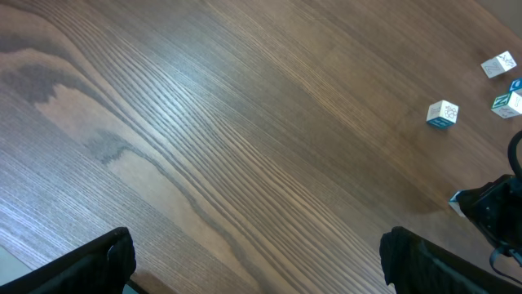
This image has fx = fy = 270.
The baseball cube seen at 443,111 lies ahead of the gripper tips, along the gripper axis, by 32.9 centimetres.
The side offset from the fingertips to the baseball cube seen at 443,111 works out to 28.7 centimetres right.
